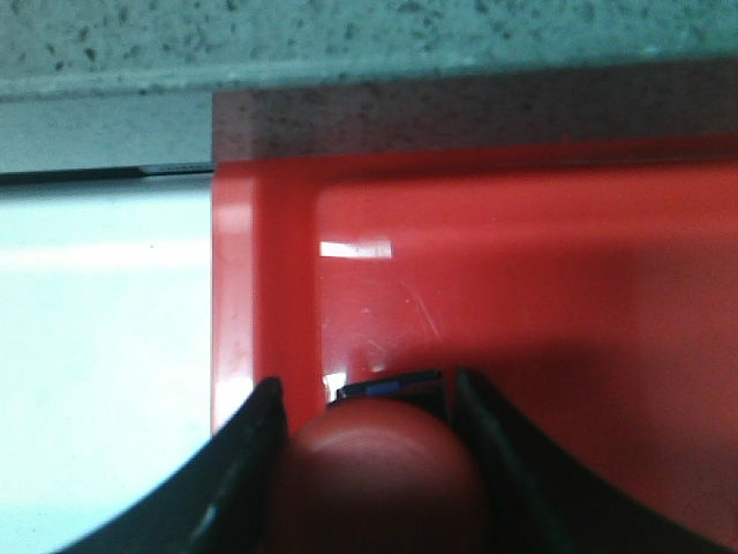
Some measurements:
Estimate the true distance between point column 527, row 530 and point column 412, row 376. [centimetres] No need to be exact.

9 cm

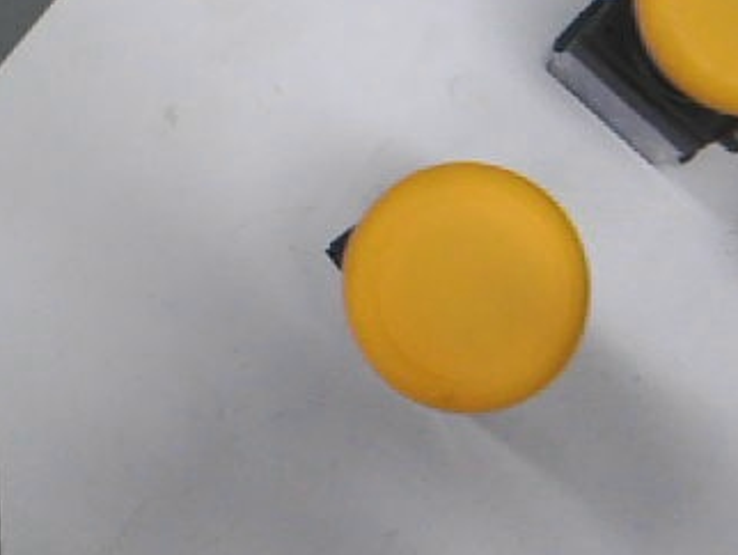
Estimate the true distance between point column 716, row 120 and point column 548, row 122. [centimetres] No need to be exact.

5 cm

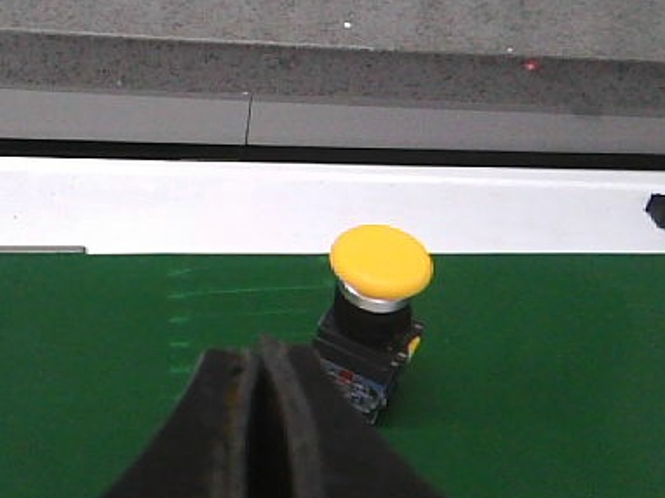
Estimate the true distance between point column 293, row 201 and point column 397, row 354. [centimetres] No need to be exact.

27 cm

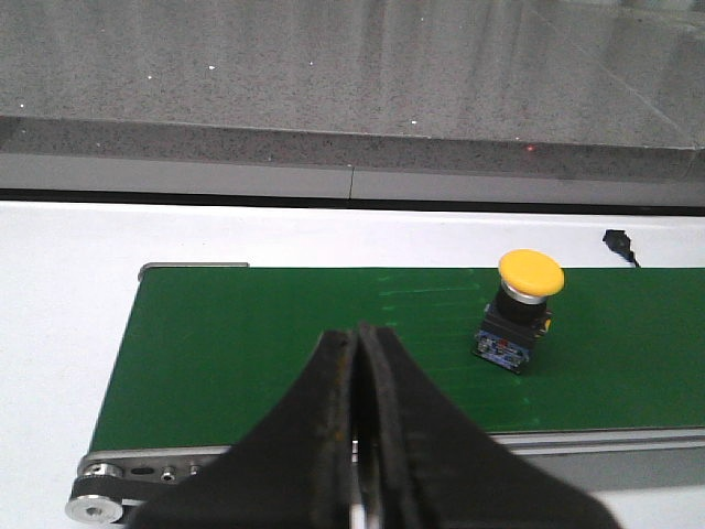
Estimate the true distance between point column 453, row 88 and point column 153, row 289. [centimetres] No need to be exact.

45 cm

